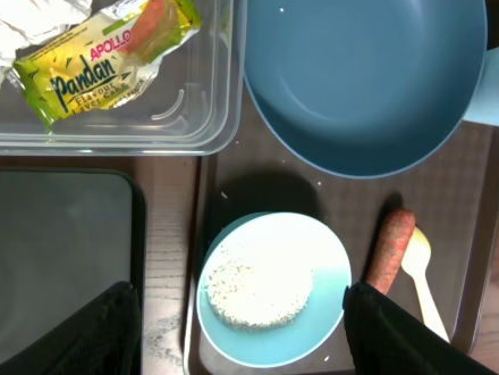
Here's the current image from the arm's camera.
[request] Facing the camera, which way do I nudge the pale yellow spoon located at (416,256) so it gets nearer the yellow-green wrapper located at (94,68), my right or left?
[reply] Right
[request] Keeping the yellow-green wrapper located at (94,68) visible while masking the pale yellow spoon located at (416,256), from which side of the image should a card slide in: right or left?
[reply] Right
